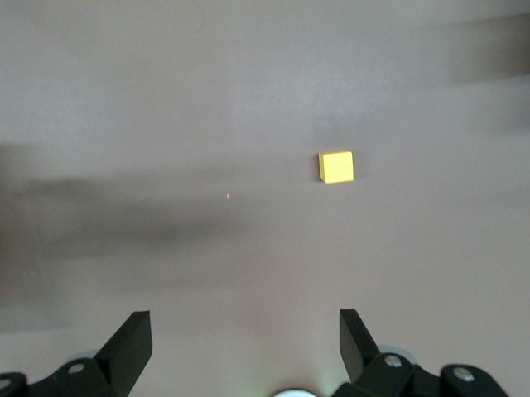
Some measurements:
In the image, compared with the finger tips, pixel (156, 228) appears higher.
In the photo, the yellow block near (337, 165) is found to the right of the gripper.
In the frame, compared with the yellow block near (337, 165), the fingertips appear lower.
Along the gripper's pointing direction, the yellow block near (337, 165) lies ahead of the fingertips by 39.3 cm.
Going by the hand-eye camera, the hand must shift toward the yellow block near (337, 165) up.
